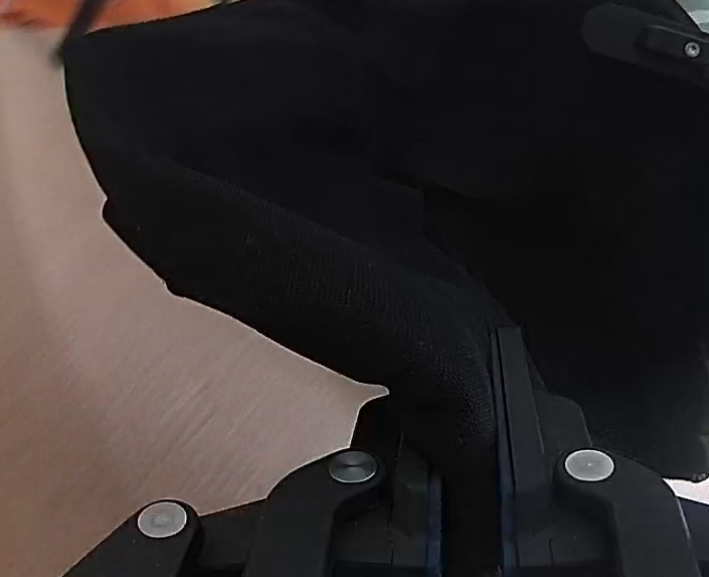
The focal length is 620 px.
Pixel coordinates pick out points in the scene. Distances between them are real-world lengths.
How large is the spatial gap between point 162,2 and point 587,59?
0.360m

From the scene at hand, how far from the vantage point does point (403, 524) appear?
0.255 ft

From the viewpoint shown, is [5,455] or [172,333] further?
[172,333]

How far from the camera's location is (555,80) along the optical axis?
184mm

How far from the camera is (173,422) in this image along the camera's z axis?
250 millimetres

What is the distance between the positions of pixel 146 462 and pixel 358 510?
0.592 ft

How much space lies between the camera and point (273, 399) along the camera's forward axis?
281mm

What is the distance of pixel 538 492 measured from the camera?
0.252 ft

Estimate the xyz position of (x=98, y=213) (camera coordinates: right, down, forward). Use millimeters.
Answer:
(-129, -32, 290)

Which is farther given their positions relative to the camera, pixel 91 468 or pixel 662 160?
pixel 91 468

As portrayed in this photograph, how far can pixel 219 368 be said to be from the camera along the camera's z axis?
0.277m

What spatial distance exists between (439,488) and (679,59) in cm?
15.0

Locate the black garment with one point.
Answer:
(402, 202)

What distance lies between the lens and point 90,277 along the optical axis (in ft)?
0.880

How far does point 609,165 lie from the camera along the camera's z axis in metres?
0.186

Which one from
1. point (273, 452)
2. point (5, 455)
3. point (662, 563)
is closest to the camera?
point (662, 563)

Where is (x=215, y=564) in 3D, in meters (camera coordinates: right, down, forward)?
(-0.019, 0.036, 0.074)

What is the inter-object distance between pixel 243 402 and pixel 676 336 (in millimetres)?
181
